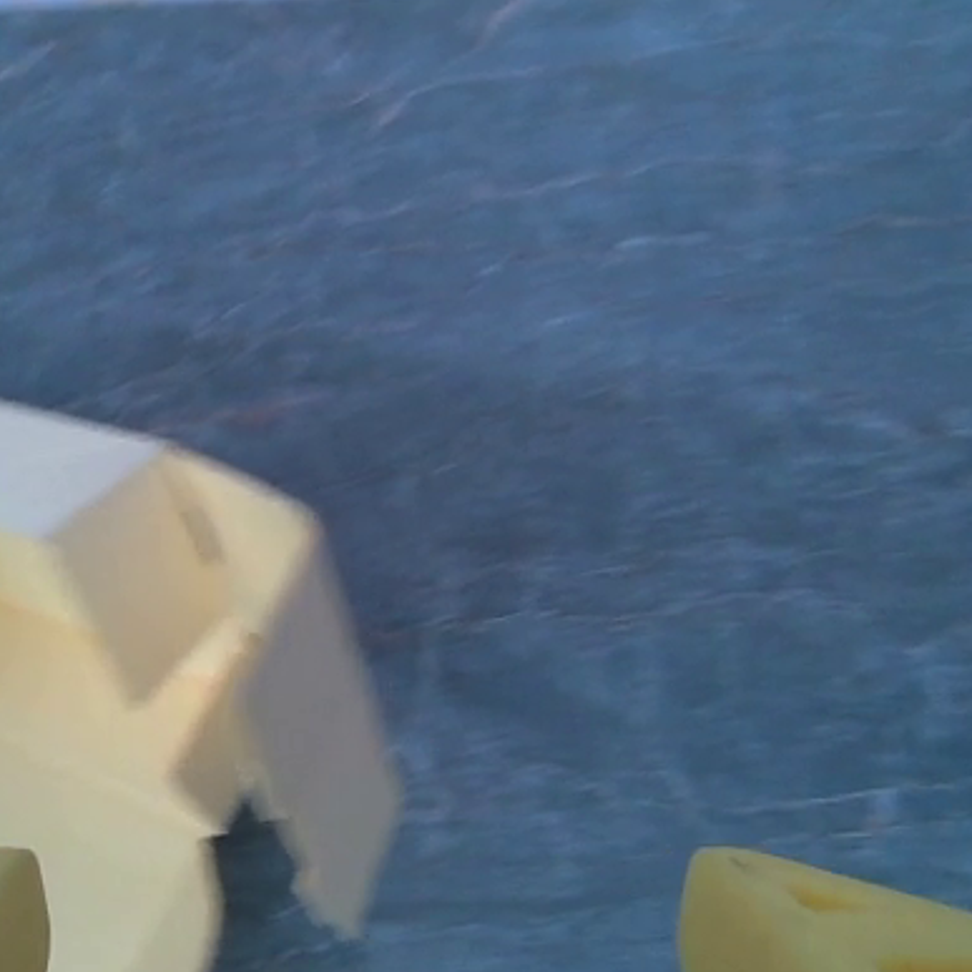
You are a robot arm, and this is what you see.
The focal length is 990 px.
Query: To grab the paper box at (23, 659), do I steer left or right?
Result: left
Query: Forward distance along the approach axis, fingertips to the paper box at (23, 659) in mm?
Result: about 191 mm
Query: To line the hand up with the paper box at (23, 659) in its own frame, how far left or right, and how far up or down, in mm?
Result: 106 mm to the left / 101 mm down
